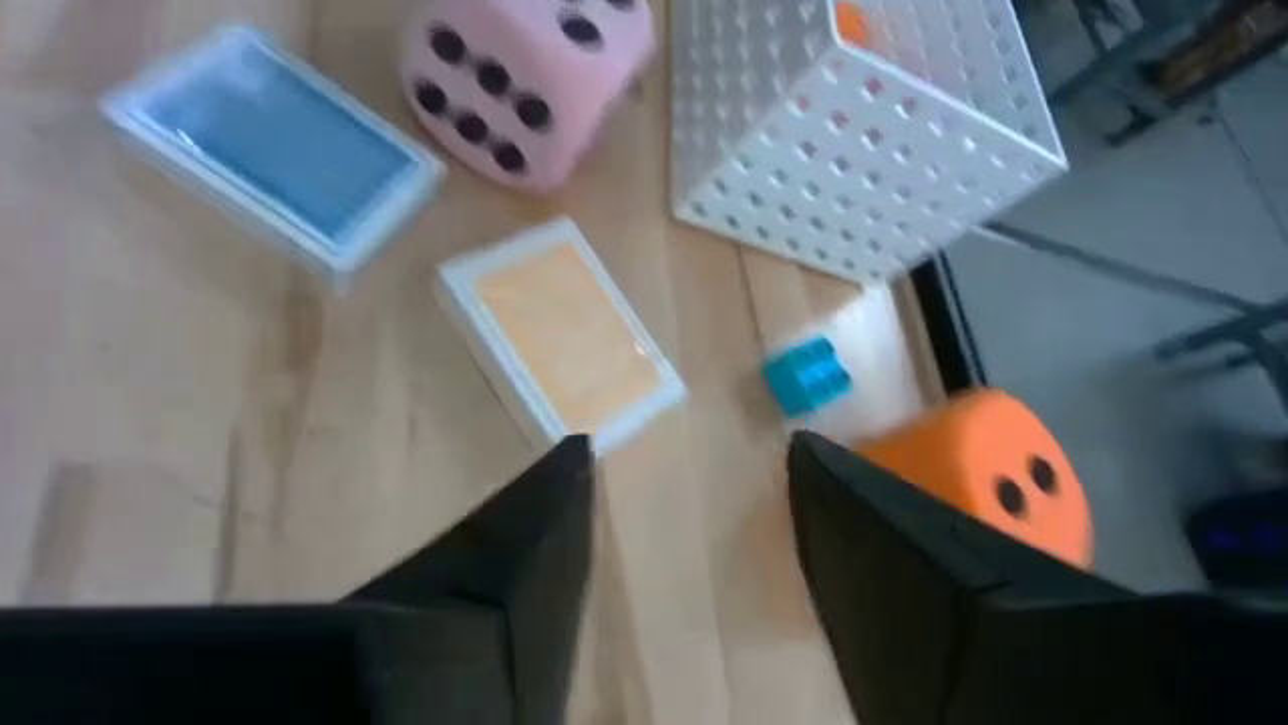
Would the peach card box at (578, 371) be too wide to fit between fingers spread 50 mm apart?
Yes
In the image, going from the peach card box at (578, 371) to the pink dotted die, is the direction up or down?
Up
